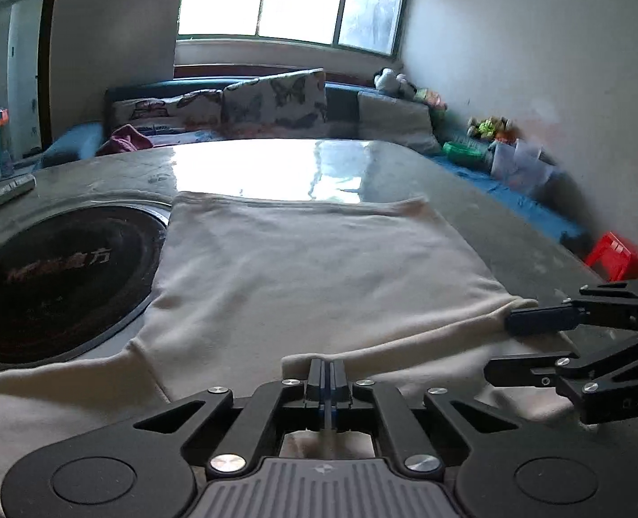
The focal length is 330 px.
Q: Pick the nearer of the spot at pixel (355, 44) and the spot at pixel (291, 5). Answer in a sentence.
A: Between the spot at pixel (355, 44) and the spot at pixel (291, 5), the one that comes first in depth is the spot at pixel (291, 5).
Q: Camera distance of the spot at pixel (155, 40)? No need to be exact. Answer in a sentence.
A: Relative to the camera, the spot at pixel (155, 40) sits at a depth of 4 ft.
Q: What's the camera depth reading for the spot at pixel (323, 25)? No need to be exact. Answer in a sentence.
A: The range from the camera to the spot at pixel (323, 25) is 8 ft.
